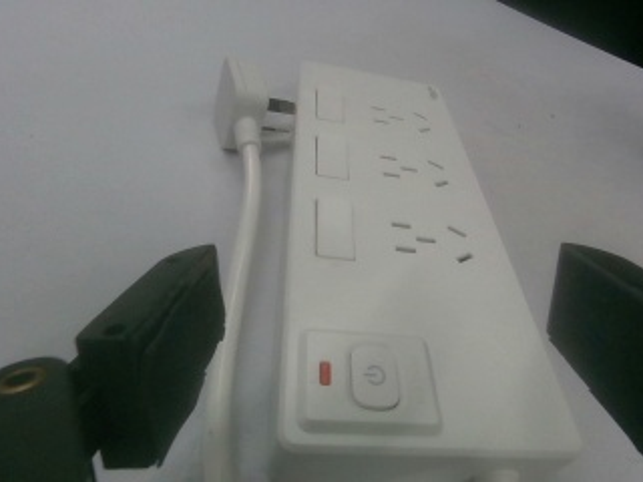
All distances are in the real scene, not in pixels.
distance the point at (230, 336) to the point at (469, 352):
7.5 centimeters
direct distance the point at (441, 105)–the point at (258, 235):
13.4 centimeters
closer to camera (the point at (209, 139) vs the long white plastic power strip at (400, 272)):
The long white plastic power strip at (400, 272)
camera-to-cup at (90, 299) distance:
Not found
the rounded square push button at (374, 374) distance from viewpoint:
12.0 centimeters
